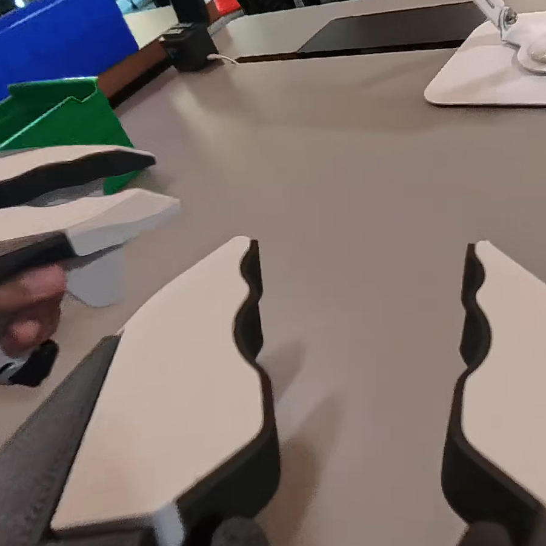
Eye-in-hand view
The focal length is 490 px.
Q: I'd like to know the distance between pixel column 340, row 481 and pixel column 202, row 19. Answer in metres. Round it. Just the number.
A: 0.72
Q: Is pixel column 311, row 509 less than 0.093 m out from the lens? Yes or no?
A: No
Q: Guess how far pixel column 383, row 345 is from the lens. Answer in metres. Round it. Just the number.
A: 0.27
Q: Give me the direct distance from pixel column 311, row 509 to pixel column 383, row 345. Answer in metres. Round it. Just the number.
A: 0.09
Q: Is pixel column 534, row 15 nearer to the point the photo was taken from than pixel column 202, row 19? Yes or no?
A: Yes
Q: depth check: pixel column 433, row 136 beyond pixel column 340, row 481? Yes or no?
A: Yes
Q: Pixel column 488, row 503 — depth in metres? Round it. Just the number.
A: 0.07
